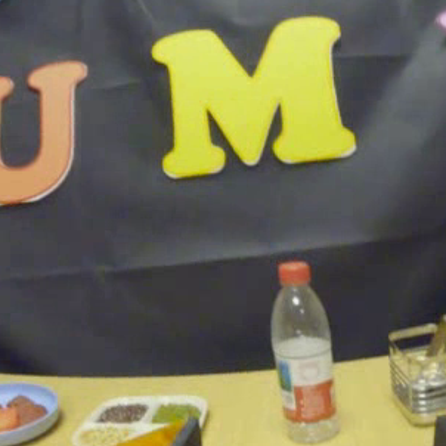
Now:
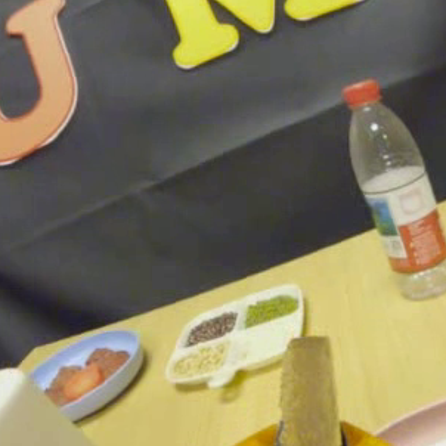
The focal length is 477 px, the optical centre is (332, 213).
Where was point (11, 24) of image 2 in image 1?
[33, 77]
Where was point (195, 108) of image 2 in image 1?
[167, 216]
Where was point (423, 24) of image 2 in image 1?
[394, 188]
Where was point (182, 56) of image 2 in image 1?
[170, 165]
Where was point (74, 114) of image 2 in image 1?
[61, 184]
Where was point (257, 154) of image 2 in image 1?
[208, 271]
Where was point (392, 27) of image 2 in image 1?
[363, 189]
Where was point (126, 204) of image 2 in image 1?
[80, 280]
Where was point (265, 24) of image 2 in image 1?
[251, 157]
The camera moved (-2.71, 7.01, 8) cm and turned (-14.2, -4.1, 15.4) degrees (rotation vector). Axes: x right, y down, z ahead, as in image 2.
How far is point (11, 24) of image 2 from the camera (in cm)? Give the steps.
In image 1: (33, 77)
Lens distortion: too large to triangulate
Estimated depth ~ 65.8 cm
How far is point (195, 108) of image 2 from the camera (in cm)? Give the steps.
In image 1: (167, 216)
Lens distortion: too large to triangulate
Estimated depth ~ 74.3 cm
